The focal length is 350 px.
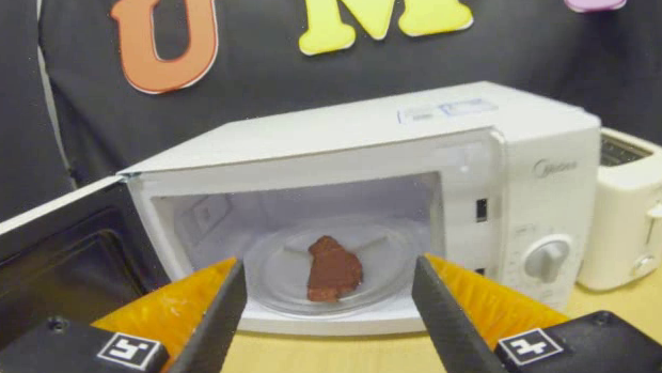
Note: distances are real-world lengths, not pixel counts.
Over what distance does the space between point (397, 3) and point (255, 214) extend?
0.545m

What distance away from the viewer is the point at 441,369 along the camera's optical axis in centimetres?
29.0

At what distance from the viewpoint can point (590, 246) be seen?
30.4cm

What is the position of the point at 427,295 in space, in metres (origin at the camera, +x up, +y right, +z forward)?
(-0.053, 0.040, 0.133)

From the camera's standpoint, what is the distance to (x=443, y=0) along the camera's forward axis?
1.885 feet

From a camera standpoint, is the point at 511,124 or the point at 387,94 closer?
the point at 511,124

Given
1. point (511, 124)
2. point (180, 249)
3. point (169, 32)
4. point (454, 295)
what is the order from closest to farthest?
point (454, 295) → point (511, 124) → point (180, 249) → point (169, 32)

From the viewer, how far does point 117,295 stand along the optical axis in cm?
27.3

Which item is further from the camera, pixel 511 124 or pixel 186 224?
pixel 186 224

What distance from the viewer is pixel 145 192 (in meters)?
0.316

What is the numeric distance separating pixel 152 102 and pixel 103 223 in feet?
1.884

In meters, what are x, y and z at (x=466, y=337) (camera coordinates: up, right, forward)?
(-0.055, 0.041, 0.091)

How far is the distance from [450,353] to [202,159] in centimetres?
28.8

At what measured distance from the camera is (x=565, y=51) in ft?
1.800

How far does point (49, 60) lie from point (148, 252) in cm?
89.2

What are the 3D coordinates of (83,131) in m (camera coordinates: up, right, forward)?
(0.142, -0.690, 0.766)

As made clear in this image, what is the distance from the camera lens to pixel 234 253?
1.611 feet

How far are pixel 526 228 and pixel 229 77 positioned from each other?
66.2 centimetres

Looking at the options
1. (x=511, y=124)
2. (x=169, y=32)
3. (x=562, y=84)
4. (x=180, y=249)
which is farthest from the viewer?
(x=169, y=32)

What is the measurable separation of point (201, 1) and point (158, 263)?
2.113 ft

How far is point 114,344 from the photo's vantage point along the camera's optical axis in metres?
0.072

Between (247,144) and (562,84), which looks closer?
(247,144)

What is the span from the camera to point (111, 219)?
28.1 centimetres
